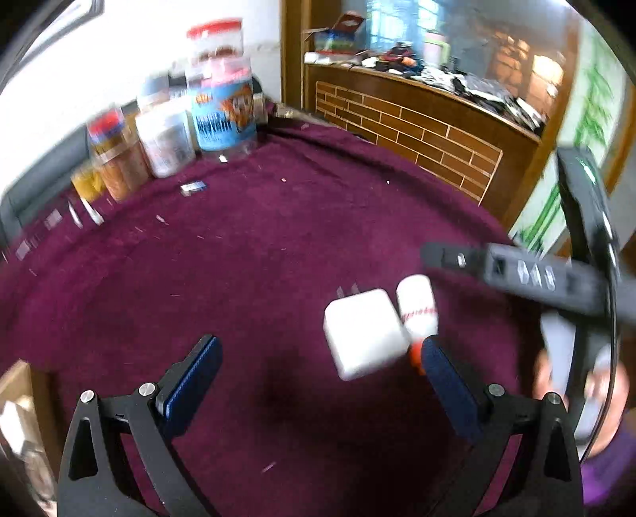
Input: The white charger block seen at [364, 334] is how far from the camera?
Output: roughly 0.153 m
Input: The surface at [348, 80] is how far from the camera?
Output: roughly 0.820 m
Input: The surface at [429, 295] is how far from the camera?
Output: roughly 0.168 m
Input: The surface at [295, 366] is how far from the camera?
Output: roughly 0.161 m
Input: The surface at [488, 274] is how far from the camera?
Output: roughly 0.106 m
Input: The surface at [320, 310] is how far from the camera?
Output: roughly 0.189 m
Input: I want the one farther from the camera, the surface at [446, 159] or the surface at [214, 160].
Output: the surface at [446, 159]
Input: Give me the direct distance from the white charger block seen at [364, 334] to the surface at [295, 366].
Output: roughly 0.053 m
